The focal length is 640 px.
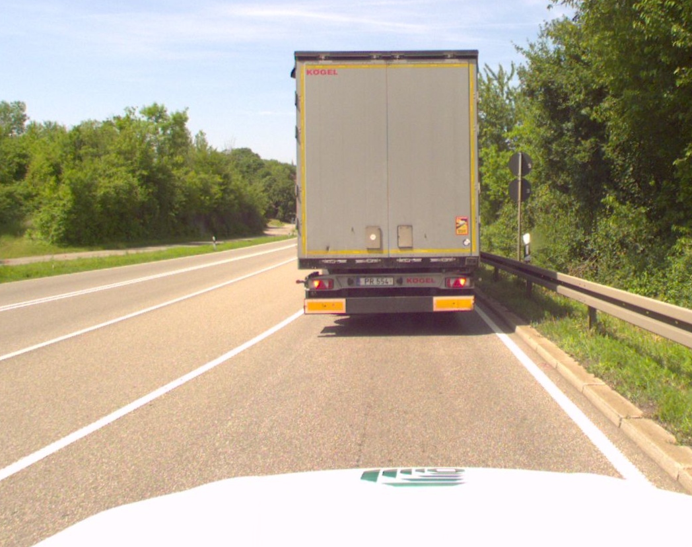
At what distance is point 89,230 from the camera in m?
46.7

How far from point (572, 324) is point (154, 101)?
215 ft

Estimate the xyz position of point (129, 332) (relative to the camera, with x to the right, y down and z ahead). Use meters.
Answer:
(-3.13, 0.83, 9.90)

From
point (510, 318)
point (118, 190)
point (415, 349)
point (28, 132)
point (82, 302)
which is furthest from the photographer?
point (28, 132)

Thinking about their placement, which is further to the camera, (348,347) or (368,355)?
(348,347)

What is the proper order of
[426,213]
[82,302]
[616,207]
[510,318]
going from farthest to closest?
1. [82,302]
2. [616,207]
3. [510,318]
4. [426,213]

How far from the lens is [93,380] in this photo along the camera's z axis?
6.95 meters

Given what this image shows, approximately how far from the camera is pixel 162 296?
1521cm

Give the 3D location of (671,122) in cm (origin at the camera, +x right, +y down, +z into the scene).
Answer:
(668, -303, 1234)

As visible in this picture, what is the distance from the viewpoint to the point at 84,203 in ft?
149

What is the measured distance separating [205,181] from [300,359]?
70.8 meters

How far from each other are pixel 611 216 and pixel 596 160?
1.44m

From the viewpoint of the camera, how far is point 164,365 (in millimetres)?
7482

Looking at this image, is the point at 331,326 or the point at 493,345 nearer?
the point at 493,345

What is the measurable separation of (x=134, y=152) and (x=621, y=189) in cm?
4936

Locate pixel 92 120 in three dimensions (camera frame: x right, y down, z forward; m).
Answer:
(-28.66, -17.50, 75.52)

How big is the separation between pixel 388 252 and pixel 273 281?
10.2 metres

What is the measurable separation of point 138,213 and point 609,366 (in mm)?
52468

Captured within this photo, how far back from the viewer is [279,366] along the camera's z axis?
23.9ft

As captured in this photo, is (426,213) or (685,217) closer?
(426,213)

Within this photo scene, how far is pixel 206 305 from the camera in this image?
1322cm

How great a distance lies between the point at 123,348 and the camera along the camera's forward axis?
343 inches

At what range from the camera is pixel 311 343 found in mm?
8711
